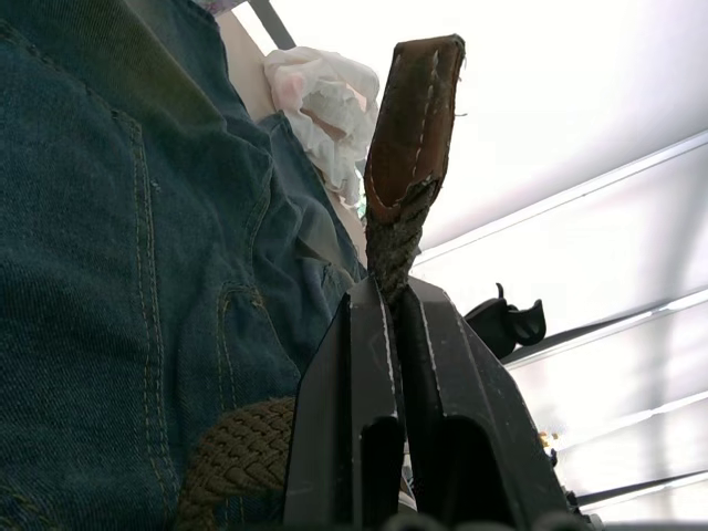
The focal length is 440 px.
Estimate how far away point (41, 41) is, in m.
0.180
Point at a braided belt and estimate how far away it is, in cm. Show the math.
Position in the image: (399, 231)
Edge pixels: (377, 286), (438, 37)
Span in the image = √((438 - 377)² + (286 - 37)²) = 256 px
Real span ≈ 5.1 cm
Distance = focal length × real span / span in the image = 440 × 5.1 / 256 = 8.8 cm
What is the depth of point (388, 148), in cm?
8.9
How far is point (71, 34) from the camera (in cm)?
19.7
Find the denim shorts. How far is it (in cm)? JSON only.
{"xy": [100, 220], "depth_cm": 17.2}
